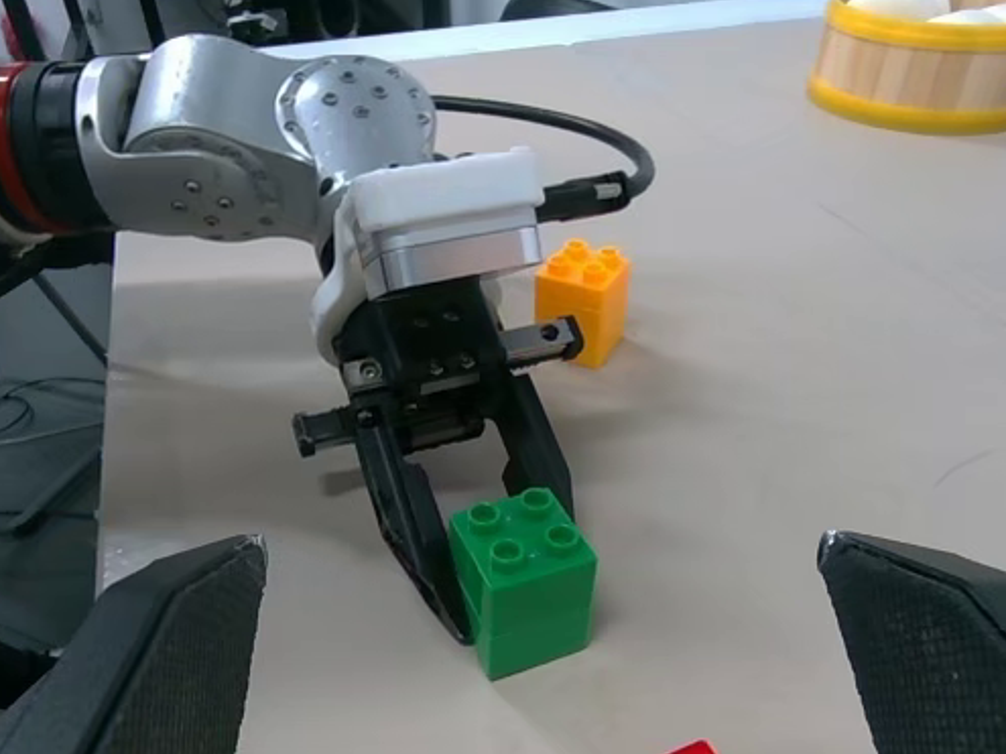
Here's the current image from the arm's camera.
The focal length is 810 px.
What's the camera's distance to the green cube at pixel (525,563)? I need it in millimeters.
around 199 millimeters
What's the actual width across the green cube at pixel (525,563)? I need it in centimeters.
around 3.7 centimeters
